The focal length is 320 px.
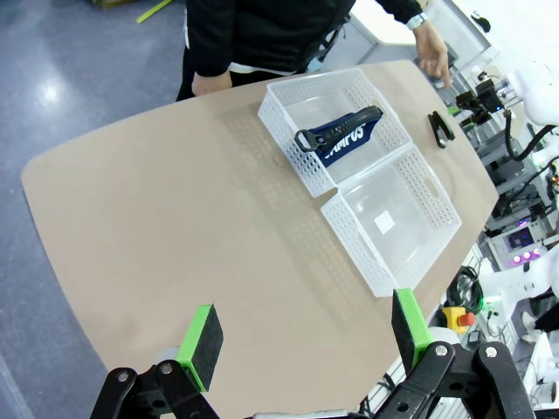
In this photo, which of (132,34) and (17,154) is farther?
(132,34)

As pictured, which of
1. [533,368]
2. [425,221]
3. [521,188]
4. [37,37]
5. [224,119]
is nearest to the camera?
[224,119]

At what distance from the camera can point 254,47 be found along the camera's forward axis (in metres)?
0.632

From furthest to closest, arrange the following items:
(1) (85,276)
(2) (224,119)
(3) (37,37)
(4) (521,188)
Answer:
(4) (521,188) → (3) (37,37) → (2) (224,119) → (1) (85,276)

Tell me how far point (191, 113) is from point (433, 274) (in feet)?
1.968

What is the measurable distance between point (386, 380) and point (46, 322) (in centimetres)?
123.1

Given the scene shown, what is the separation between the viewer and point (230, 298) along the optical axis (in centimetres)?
43.4

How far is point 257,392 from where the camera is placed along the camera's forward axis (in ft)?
1.307

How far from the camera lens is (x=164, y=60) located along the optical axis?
5.380ft

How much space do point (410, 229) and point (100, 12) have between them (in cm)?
222.1

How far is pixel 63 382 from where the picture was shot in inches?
35.74

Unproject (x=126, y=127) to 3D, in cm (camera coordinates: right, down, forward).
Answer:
(-24.6, -13.9, 44.8)

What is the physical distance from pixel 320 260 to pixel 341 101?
0.390m

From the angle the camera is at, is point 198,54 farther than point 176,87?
No

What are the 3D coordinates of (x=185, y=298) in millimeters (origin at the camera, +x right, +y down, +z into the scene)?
(-129, 114, 405)

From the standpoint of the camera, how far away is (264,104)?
544 millimetres

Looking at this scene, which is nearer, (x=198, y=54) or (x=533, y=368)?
(x=198, y=54)

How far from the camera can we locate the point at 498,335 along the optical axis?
84.8cm

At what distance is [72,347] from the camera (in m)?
0.990

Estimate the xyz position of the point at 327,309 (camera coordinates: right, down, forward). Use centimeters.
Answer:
(7.5, 15.5, 49.8)

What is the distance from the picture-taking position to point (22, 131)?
1144mm

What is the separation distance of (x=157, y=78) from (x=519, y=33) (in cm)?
378.9

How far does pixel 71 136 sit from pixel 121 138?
1.160m
